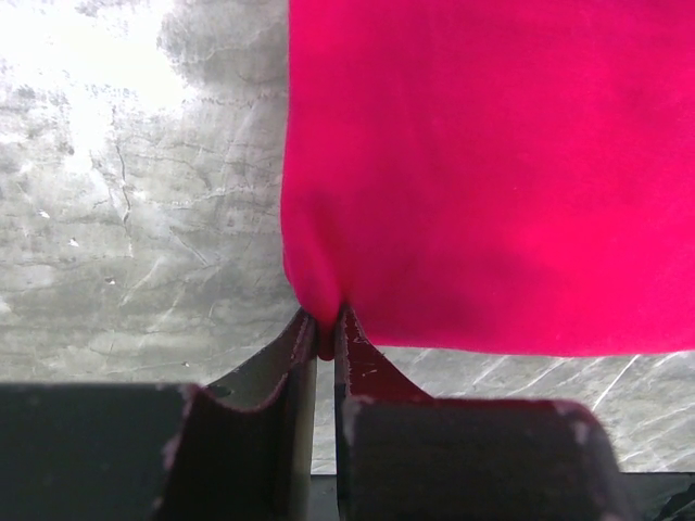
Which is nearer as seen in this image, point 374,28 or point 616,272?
point 374,28

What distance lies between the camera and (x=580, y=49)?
0.107 metres

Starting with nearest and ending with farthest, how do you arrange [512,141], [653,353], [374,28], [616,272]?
1. [374,28]
2. [512,141]
3. [616,272]
4. [653,353]

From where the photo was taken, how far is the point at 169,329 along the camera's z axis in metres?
0.146

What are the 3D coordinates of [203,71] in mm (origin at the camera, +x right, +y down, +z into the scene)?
(-34, -45, 100)

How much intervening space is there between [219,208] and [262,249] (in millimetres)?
18

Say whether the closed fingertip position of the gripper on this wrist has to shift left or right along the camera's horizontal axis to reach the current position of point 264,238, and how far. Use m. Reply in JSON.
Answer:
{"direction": "left", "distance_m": 0.019}

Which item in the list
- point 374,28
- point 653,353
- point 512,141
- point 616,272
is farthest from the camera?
point 653,353

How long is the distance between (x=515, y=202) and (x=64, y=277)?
0.139m

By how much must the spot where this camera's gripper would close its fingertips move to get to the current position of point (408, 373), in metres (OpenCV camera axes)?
(0.033, 0.030, 0.033)

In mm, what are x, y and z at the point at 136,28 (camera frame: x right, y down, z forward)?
(-46, -52, 92)

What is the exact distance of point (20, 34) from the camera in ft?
0.295

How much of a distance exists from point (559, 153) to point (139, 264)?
0.129m

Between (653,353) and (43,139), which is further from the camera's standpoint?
(653,353)

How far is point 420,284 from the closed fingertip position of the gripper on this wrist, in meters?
0.033

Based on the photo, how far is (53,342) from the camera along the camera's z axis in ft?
0.465

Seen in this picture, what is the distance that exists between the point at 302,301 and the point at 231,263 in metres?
0.026

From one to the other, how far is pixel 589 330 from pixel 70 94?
0.624 ft

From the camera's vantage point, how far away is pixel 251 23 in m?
0.095

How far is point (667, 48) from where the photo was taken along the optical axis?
0.109 meters

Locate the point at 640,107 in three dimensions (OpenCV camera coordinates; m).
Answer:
(0.083, -0.044, 0.118)

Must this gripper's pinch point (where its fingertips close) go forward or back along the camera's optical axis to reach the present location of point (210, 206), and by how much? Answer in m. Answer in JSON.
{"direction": "back", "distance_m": 0.028}

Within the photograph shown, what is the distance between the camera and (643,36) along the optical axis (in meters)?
0.107

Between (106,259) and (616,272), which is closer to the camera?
(106,259)

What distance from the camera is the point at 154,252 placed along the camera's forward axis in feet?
0.417

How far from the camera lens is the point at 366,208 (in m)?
0.127

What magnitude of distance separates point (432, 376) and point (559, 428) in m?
0.160
